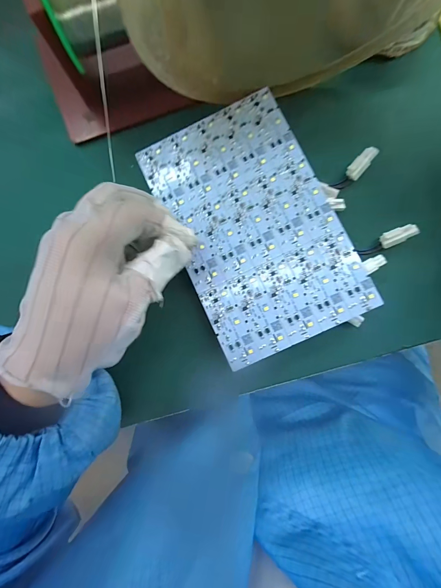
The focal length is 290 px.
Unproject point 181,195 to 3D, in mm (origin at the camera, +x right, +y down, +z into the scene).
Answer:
(-31, -79, 231)

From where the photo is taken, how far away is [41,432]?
161 millimetres

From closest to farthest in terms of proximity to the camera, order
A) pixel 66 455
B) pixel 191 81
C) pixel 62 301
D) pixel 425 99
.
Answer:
1. pixel 62 301
2. pixel 66 455
3. pixel 191 81
4. pixel 425 99

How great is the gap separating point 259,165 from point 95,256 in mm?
149

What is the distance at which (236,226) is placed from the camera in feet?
0.732

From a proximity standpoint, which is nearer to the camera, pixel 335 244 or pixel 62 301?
pixel 62 301

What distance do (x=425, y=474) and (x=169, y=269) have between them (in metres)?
0.188

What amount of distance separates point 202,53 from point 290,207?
0.117 m

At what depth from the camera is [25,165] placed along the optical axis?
1.999 feet

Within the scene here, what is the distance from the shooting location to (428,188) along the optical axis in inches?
9.93

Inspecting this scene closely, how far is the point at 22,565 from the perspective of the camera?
0.199 m

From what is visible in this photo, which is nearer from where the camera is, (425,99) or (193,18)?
(193,18)

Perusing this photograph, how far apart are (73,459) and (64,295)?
0.105m

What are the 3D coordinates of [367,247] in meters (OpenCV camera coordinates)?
(0.120, -0.039, 0.236)

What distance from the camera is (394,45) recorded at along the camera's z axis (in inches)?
9.99

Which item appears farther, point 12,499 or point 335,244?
point 335,244

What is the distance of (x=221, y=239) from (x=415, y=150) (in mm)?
196

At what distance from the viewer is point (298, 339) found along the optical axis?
211 millimetres

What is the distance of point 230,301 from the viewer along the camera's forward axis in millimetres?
219

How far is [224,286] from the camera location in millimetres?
220

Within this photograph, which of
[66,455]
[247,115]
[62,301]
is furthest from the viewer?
[247,115]

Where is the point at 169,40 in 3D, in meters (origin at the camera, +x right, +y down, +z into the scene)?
(-0.028, -0.141, 0.160)

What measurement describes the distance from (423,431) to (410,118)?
0.324 meters
